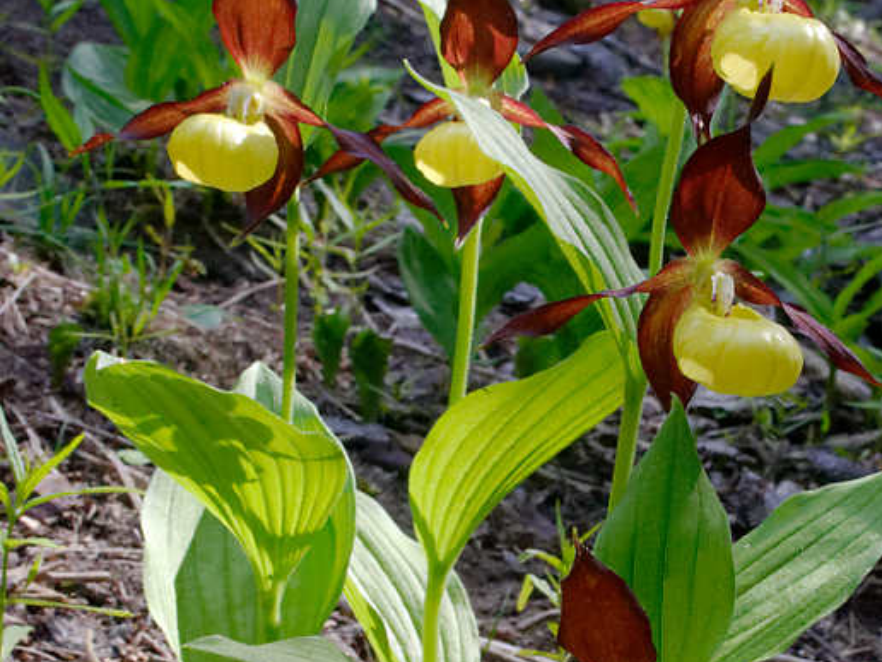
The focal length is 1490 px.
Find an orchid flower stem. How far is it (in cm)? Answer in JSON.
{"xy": [657, 260], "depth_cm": 39.0}
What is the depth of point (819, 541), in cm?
39.2
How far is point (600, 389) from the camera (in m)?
0.400
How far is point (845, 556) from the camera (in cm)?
38.4
